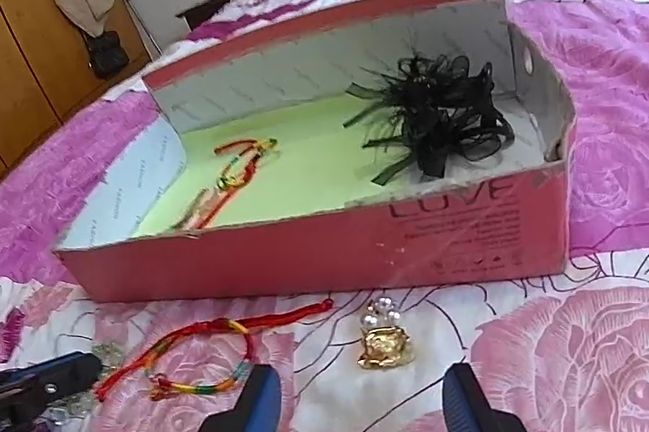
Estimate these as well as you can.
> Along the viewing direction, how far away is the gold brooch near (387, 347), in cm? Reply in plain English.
The gold brooch near (387, 347) has a depth from the camera of 16.0 cm.
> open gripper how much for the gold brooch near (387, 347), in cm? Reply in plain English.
The width of the gold brooch near (387, 347) is 1.7 cm.
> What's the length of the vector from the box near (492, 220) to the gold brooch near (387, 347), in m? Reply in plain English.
Between the box near (492, 220) and the gold brooch near (387, 347), the distance is 0.059 m.
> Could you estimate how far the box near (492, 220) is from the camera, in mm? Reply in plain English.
The distance from the camera to the box near (492, 220) is 147 mm.
